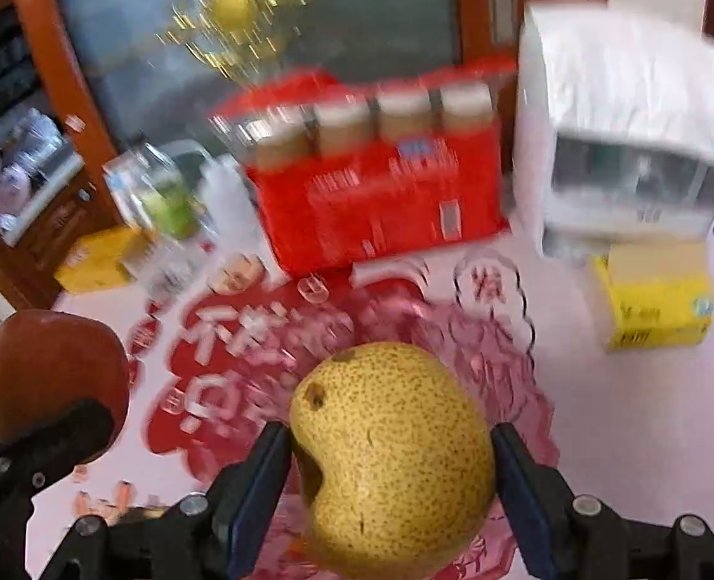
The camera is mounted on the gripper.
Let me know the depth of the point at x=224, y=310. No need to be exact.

47 cm

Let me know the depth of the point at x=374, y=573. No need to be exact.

8 cm

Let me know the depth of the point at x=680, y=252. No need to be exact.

29 cm

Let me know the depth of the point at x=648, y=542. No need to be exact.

5 cm

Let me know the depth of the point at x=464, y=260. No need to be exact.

45 cm

